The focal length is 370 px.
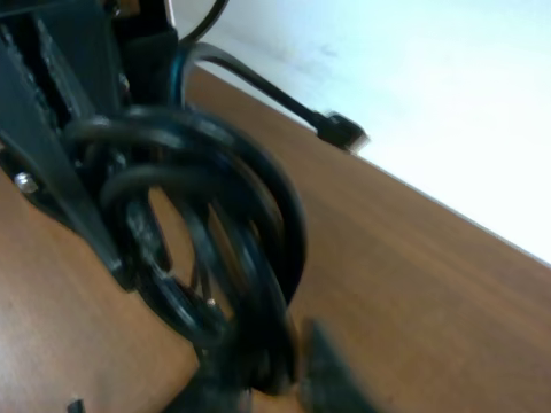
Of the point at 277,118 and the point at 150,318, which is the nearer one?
the point at 150,318

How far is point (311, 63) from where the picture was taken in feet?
2.340

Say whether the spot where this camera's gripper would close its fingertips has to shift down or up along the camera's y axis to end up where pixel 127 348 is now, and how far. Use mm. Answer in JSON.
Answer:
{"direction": "down", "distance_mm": 134}

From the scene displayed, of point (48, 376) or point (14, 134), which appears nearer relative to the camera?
point (14, 134)

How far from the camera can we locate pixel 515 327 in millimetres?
481

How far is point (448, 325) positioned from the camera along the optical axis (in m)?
0.481

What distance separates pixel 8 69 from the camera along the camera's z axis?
0.096 m

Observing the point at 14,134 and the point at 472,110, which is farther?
the point at 472,110

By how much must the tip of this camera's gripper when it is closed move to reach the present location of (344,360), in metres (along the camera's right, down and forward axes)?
(0.083, 0.148, 0.346)

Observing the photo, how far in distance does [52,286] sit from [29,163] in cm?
48.6

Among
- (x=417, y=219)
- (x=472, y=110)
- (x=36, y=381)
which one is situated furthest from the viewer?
(x=417, y=219)

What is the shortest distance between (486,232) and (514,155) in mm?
139

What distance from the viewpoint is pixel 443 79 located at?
0.545 meters

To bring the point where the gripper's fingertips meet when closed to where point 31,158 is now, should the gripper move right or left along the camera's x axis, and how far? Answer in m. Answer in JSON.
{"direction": "left", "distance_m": 0.059}

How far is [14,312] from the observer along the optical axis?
1.533ft

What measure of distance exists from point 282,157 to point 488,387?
482 mm

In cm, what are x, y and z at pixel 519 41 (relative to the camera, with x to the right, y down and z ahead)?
(30.1, -20.3, 45.6)

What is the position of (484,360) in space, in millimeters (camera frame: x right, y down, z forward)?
(253, 186, 448)

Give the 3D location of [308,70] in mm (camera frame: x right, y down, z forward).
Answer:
(64, -267, 730)

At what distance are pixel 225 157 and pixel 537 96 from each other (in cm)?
53.3

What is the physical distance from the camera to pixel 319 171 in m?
0.695

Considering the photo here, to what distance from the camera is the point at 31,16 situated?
10.2 centimetres

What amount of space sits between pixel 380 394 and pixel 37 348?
0.402 m

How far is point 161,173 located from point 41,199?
71 millimetres

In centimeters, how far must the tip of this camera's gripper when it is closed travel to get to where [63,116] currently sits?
8.1

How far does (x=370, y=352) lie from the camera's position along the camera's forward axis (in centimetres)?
45.0

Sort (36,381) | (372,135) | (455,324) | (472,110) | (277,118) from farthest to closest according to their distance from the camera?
(277,118) > (372,135) > (472,110) > (455,324) > (36,381)
